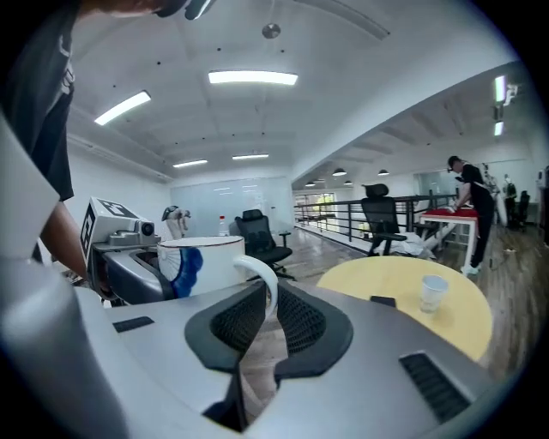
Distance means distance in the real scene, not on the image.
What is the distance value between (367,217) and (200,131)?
5032 mm

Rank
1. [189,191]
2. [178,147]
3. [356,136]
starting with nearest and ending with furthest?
[356,136], [178,147], [189,191]

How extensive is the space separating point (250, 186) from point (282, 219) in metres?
2.052

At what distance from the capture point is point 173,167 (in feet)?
15.714

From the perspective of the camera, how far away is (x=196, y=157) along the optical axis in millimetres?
4774

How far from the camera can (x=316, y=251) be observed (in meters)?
2.652

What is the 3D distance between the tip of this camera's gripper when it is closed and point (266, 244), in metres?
1.862

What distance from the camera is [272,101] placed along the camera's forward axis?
2.715 metres

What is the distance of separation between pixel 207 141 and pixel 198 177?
1615 mm

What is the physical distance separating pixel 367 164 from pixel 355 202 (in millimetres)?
3504

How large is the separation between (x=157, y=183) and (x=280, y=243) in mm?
5389

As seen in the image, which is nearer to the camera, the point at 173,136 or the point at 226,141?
the point at 173,136

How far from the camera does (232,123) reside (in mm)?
3448

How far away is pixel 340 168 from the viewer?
4.988 metres

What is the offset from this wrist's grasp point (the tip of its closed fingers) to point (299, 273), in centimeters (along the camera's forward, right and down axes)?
(173.4, 42.1, 77.7)

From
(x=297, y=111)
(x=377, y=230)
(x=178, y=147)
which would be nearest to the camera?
(x=377, y=230)

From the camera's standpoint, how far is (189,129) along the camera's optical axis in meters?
3.266

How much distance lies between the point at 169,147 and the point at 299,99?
487.4cm

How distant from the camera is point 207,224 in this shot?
16.971 feet

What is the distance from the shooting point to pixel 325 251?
2605 millimetres

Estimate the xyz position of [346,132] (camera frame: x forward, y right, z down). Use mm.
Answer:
(2131, 1514, -1738)

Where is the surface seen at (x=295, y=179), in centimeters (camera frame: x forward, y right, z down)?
(532.7, 98.6, -163.5)

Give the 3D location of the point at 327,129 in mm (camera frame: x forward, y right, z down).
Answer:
(2693, 1355, -2177)

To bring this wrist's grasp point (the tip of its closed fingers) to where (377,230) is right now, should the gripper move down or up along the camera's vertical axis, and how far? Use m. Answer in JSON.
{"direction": "down", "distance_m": 0.066}

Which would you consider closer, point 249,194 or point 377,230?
point 377,230

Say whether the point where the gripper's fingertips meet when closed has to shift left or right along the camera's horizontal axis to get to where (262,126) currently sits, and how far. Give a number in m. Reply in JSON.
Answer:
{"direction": "left", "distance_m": 0.336}

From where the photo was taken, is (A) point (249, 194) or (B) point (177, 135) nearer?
(B) point (177, 135)
